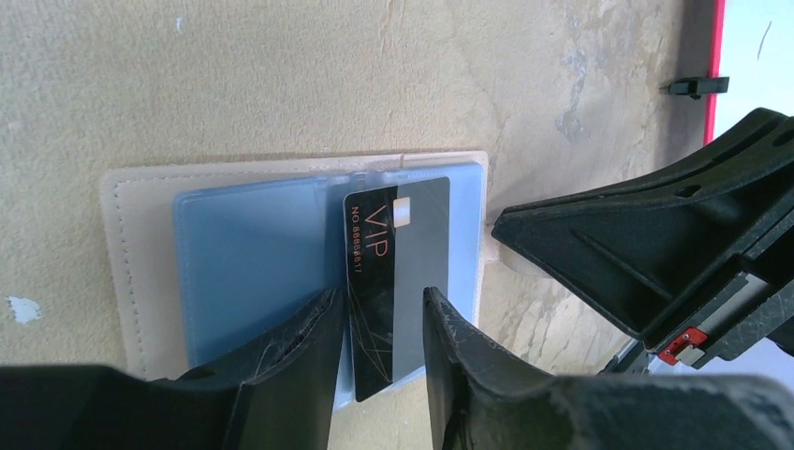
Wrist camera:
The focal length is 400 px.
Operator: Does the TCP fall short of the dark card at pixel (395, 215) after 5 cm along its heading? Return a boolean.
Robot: False
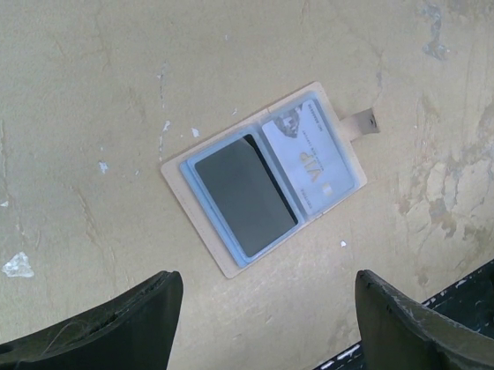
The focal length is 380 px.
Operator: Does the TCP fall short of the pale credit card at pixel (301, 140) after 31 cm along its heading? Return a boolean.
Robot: False
